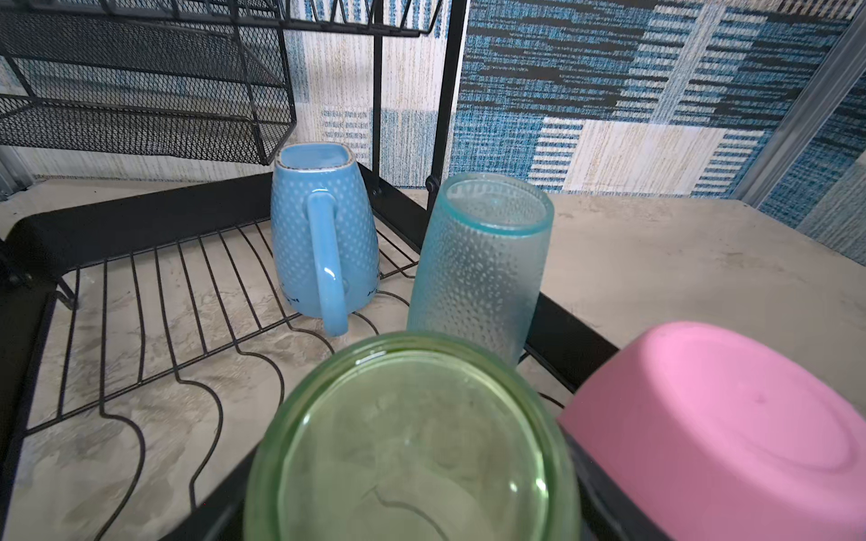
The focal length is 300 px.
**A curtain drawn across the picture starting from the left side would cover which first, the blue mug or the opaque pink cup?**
the blue mug

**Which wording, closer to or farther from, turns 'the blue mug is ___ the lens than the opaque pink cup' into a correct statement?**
farther from

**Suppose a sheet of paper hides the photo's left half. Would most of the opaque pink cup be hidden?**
no

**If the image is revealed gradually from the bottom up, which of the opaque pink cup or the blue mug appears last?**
the blue mug

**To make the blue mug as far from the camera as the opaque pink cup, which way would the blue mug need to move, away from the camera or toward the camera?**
toward the camera

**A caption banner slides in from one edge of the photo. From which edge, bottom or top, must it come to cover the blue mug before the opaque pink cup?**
top

